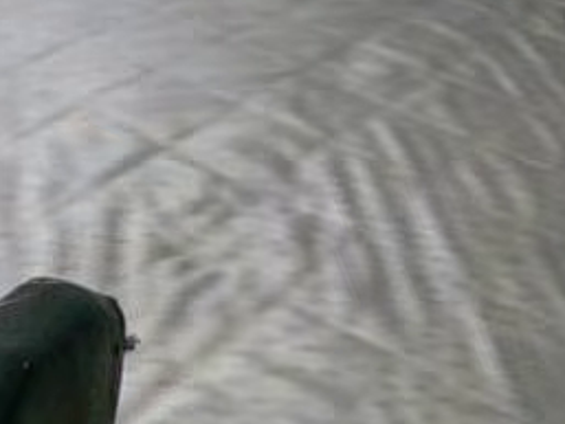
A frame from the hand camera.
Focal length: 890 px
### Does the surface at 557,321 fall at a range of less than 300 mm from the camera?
no

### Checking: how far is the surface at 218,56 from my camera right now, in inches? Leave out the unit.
35.8

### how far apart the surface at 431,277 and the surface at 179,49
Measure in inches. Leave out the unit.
15.5

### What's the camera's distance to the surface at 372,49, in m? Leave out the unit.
0.946

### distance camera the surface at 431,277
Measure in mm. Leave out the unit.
660

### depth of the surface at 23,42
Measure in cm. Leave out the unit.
89.9

